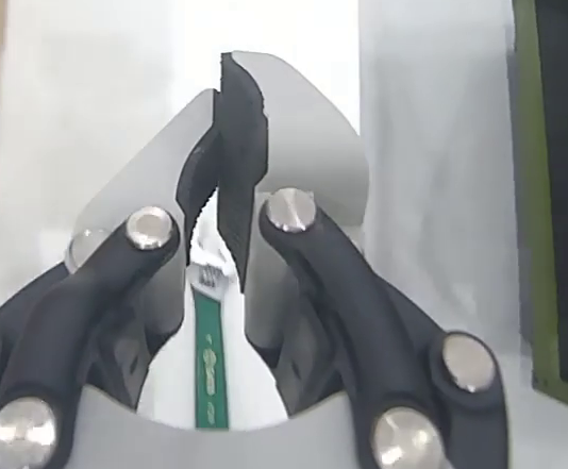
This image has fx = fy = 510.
Q: What's the camera-distance offset of the surface at column 521, row 320 beyond the surface at column 103, row 103? In centimetres, please.
A: approximately 63.2 cm
Q: Seen from the camera, which is farther off, the surface at column 427, row 19 or the wrench at column 211, row 334?
A: the surface at column 427, row 19
Q: Who's farther from the camera here, the surface at column 179, row 386 or the surface at column 433, row 286?
A: the surface at column 433, row 286
Q: Please compute the straight-line distance between the wrench at column 211, row 334 and the surface at column 521, row 320. In centimetres, please.
A: approximately 79.0 cm
Q: camera to the surface at column 421, row 185 distance pls
In centimetres, please.
A: approximately 98.1 cm
Q: the depth at the surface at column 60, row 87? In centimetres, please.
A: approximately 34.9 cm
